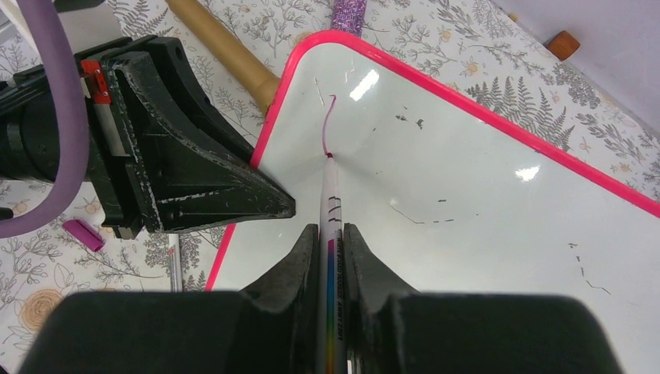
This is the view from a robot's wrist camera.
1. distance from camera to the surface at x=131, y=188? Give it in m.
The surface at x=131, y=188 sits about 0.189 meters away.
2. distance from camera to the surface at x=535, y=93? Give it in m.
About 0.454 meters from the camera.
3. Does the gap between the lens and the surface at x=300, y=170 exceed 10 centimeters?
Yes
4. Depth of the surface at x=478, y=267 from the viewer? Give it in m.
Looks like 0.204 meters.
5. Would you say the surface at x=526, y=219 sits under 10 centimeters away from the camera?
No
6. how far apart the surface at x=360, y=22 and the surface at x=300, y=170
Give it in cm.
Estimated: 28.6 centimeters.
